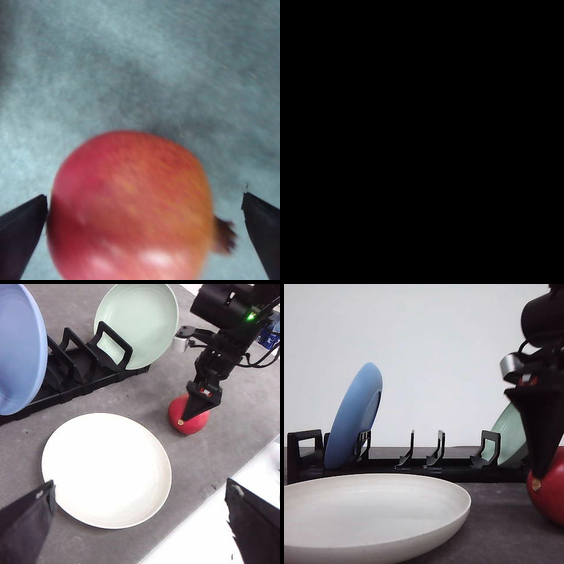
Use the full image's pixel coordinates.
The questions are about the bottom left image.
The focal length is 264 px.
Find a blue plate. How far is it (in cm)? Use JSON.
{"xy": [2, 342], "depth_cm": 42.7}
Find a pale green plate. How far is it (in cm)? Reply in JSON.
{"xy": [136, 322], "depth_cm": 59.9}
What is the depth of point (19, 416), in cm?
44.2
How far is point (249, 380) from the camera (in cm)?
76.3
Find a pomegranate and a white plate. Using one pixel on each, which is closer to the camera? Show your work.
Pomegranate: at (195, 424), depth ≈ 50.4 cm
White plate: at (107, 468), depth ≈ 43.2 cm
Depths: 43.2 < 50.4
Closer to the camera: white plate
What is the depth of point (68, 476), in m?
0.399
